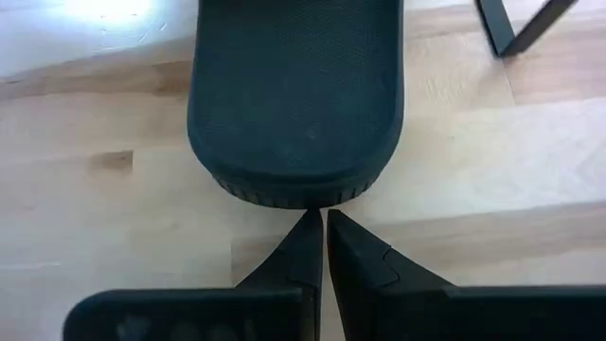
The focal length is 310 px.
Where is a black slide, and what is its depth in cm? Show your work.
Pixel: (295, 114)
Endpoints: (189, 104), (402, 104)
Apparent size = 402 - 189 = 213 px
Actual size ~ 7.3 cm
Depth = focal length * actual size / apparent size = 310 * 7.3 / 213 = 10.6 cm
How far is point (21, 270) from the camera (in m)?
0.130
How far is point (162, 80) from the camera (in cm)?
15.0
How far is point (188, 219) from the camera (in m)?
0.131
